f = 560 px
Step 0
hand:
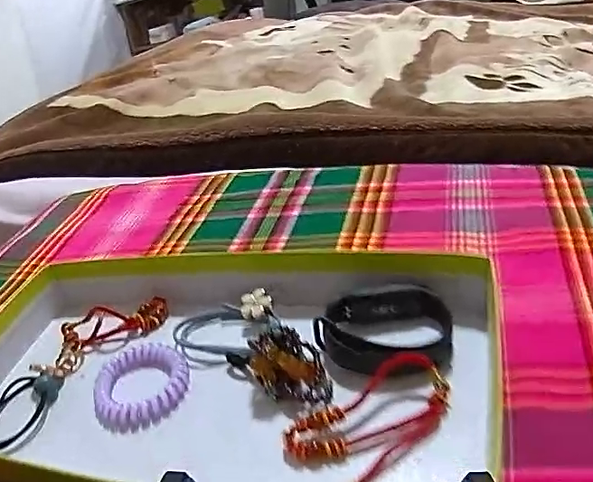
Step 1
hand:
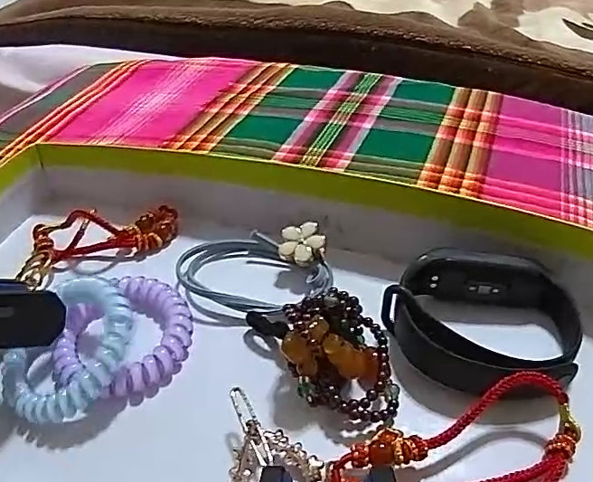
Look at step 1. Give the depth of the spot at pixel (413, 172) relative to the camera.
26.6 cm

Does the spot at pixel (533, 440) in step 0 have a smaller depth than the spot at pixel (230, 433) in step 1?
no

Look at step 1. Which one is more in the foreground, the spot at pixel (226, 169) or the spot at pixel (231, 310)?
the spot at pixel (231, 310)

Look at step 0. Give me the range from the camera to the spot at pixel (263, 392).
25.0 cm

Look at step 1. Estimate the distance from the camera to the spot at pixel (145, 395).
16.7 cm

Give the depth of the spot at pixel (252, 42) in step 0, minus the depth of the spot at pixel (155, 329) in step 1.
127.5 cm

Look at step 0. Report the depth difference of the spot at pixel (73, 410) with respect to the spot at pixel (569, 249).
-4.8 cm

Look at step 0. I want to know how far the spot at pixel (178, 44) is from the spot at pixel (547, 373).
144.0 cm

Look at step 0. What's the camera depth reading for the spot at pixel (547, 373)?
22.9 cm

